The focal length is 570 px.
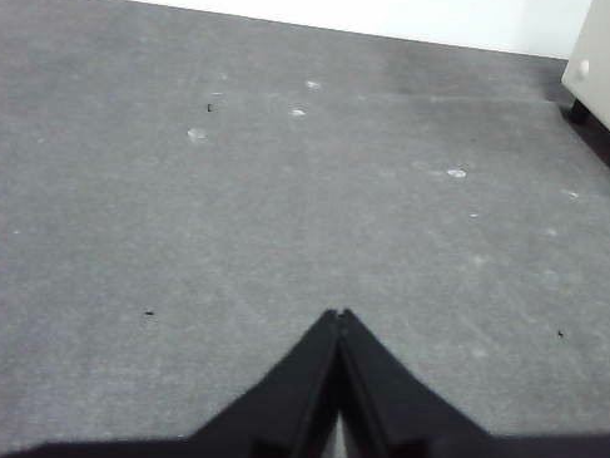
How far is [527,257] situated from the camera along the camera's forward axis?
0.365 m

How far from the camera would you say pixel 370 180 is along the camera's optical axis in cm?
42.0

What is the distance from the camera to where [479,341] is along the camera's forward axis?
11.68 inches

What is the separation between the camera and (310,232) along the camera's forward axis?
1.171 ft

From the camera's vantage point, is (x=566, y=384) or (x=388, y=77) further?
(x=388, y=77)

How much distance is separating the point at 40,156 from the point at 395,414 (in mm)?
364

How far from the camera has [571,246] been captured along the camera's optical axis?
1.249 feet

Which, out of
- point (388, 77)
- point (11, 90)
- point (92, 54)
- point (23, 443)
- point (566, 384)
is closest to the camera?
point (23, 443)

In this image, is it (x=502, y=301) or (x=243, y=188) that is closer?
(x=502, y=301)

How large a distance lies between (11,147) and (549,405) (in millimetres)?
362

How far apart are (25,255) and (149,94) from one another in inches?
8.60

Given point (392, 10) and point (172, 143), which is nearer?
point (172, 143)

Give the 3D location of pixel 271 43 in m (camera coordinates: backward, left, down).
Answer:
(-0.635, 0.038, -0.208)

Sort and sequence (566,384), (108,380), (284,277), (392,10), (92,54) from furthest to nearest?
(392,10) > (92,54) > (284,277) > (566,384) > (108,380)

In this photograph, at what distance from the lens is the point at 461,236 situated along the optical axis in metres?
0.374

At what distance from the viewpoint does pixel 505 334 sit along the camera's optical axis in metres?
0.304

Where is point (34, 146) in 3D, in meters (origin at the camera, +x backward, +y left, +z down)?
(-0.397, 0.182, -0.056)

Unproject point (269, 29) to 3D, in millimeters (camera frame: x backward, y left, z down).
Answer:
(-677, 42, -238)

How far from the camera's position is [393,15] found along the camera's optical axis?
716 millimetres

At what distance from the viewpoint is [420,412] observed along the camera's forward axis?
0.084 metres

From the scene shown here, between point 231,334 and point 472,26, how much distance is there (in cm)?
60.3

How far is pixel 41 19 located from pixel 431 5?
44.9 cm

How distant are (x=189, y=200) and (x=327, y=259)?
99 mm
